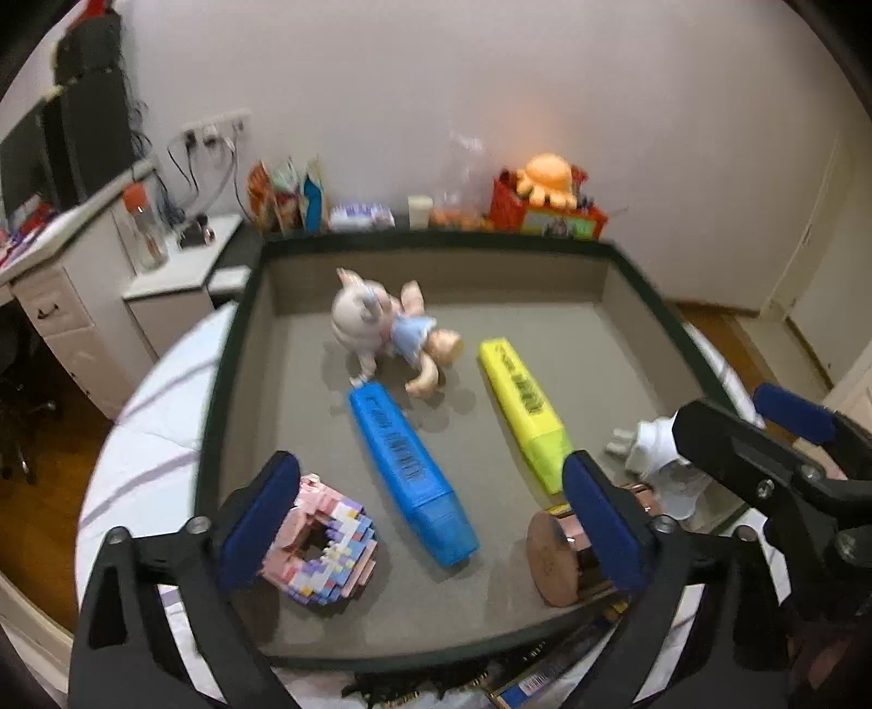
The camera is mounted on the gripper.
### How far does the tray lie from the point of view of this shot? A rough figure will do. Don't use digits.
twenty-four centimetres

### How far does the yellow highlighter at (540, 434) lie from the point of view of this shot? A rough figure will do. Don't use digits.
seventeen centimetres

### How far does the blue highlighter at (425, 498) lie from the point of view of this shot? A rough figure will do. Don't use digits.
fourteen centimetres

### Check whether the width of the blue highlighter at (425, 498) is under 1 centimetre. Answer yes or no.
no

